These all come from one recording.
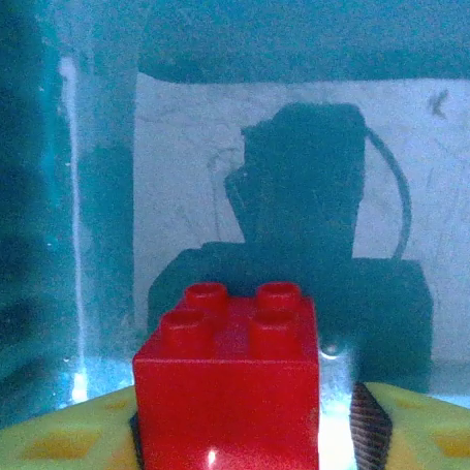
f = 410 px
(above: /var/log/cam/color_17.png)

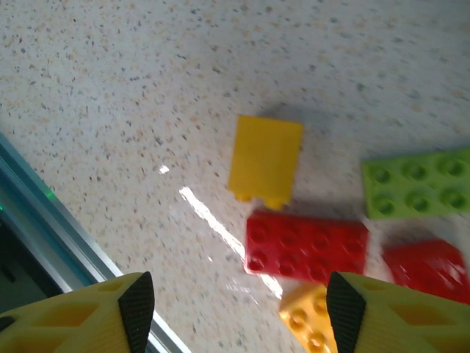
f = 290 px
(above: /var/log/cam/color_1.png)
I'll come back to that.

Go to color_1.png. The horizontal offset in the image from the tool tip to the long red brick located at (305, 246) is 1.3 inches to the right.
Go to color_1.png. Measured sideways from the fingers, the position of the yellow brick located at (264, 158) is 0.5 inches to the right.
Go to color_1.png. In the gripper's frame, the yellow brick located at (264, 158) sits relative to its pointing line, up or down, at 0.8 inches up.
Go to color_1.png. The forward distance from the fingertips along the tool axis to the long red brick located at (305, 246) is 2.0 inches.
